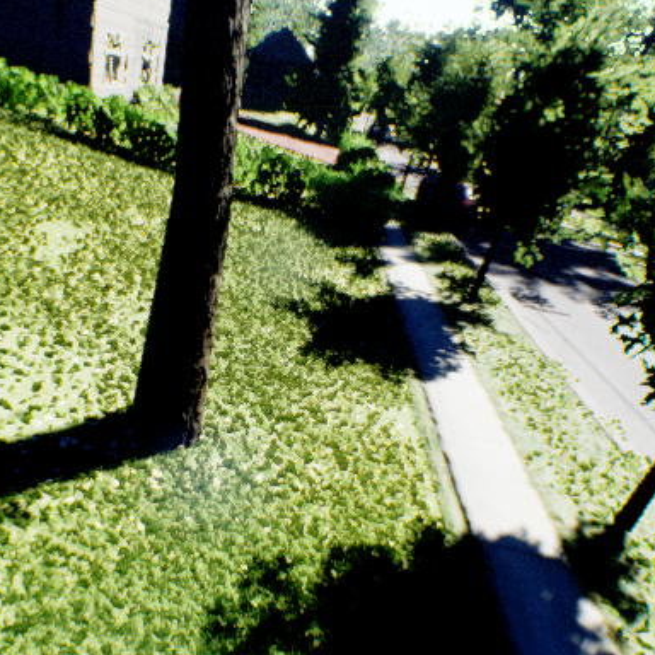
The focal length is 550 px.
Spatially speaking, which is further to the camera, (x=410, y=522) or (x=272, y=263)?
(x=272, y=263)

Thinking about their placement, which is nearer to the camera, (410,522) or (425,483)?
(410,522)

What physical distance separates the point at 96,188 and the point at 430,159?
1256 cm

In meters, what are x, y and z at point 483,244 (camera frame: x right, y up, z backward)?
(5.75, 3.08, -22.05)

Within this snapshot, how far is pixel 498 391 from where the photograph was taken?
10.2 metres

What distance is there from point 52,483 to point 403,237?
53.2 ft

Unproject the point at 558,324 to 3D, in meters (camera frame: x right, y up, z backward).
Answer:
(5.80, 0.01, -15.06)

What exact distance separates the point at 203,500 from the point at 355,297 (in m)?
7.94

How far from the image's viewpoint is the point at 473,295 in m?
14.7

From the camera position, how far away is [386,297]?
13.4m

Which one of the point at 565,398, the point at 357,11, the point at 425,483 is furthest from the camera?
the point at 357,11

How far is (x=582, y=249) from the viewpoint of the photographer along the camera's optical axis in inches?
1009

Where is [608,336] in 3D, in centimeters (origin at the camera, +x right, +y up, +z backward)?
(700, -30, -1512)

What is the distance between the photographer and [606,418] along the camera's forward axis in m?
10.6

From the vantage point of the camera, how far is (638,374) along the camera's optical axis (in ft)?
43.1

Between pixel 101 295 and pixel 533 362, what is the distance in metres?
8.62

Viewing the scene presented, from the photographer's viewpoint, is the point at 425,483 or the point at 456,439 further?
the point at 456,439

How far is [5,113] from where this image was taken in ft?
54.1

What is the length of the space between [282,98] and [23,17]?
26.5 metres

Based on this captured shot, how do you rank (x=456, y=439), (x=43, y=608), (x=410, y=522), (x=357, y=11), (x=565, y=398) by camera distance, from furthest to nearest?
(x=357, y=11) > (x=565, y=398) > (x=456, y=439) > (x=410, y=522) > (x=43, y=608)

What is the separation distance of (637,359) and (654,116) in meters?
20.2

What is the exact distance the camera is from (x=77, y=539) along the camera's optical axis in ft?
14.3

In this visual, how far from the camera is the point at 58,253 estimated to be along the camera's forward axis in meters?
9.16
